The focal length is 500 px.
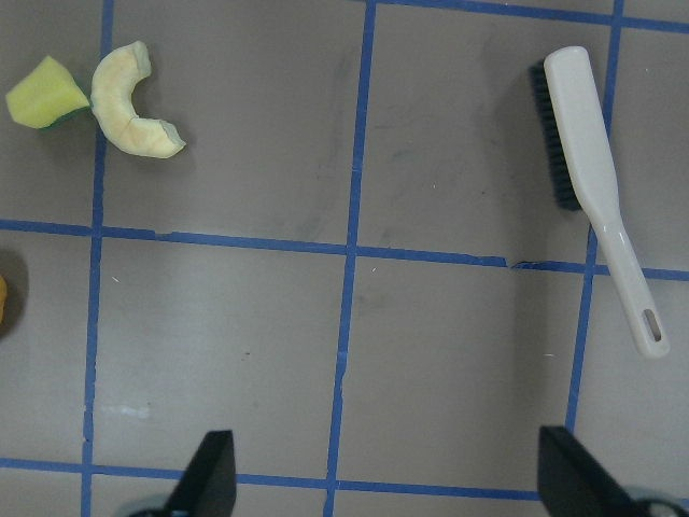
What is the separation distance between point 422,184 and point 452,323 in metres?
0.140

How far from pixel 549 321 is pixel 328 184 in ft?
0.846

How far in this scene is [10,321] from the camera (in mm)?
480

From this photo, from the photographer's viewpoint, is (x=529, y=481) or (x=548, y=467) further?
(x=529, y=481)

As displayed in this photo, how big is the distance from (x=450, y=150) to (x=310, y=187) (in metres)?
0.139

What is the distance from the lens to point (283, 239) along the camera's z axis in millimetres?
481

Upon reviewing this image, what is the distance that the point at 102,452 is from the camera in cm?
49.5

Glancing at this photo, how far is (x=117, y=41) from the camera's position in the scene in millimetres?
464

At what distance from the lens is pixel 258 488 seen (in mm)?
503

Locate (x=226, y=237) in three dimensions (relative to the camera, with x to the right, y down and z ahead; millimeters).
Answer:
(-120, -17, 480)

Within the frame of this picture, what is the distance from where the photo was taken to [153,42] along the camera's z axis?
1.524ft

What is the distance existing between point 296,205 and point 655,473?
1.516 ft

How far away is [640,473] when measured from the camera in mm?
514

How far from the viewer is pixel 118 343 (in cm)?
48.5

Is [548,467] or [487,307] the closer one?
[548,467]

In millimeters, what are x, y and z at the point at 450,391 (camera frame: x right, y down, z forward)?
(100, 137, 500)
